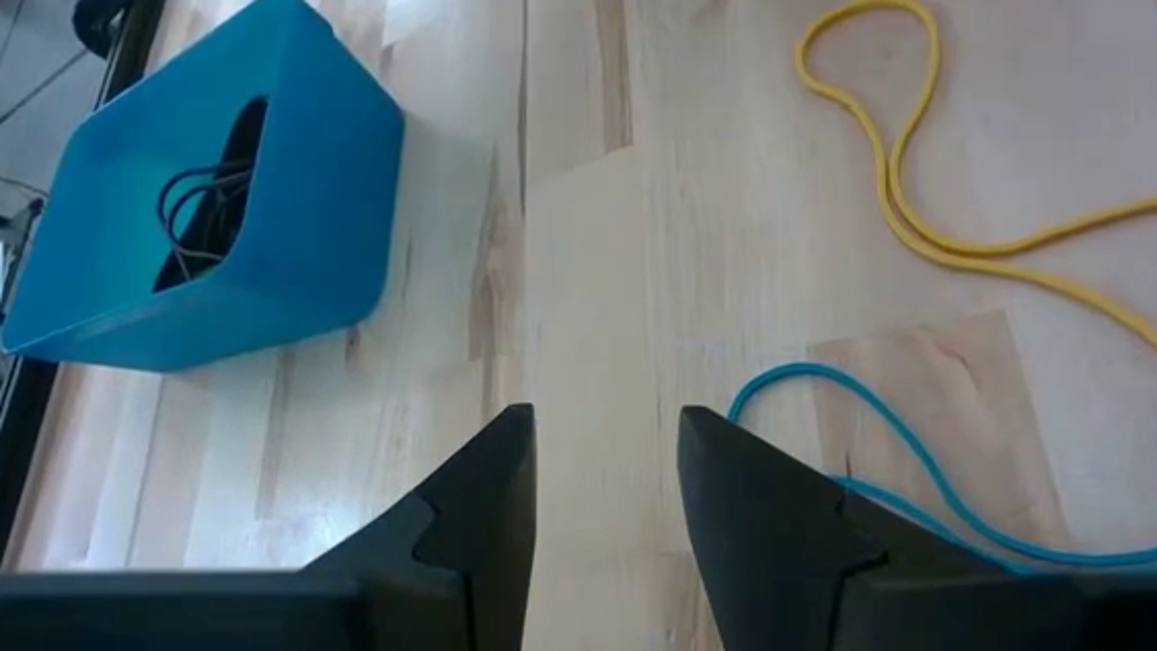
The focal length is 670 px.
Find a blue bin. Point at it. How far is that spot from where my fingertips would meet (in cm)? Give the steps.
Where the fingertips would meet: at (610, 434), depth ~ 11.0 cm
Blue bin: at (292, 284), depth ~ 23.2 cm
Forward = object depth - fingertip depth = 23.2 - 11.0 = 12.2 cm
Right of the fingertips ~ -9.9 cm
Down from the fingertips ~ -3.1 cm
Straight-line distance = sqrt(forward**2 + right**2 + down**2) = sqrt(12.2**2 + (-9.9)**2 + (-3.1)**2) = 16.0 cm
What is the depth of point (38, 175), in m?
3.027
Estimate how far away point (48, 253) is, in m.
0.320
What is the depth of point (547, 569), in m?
0.188
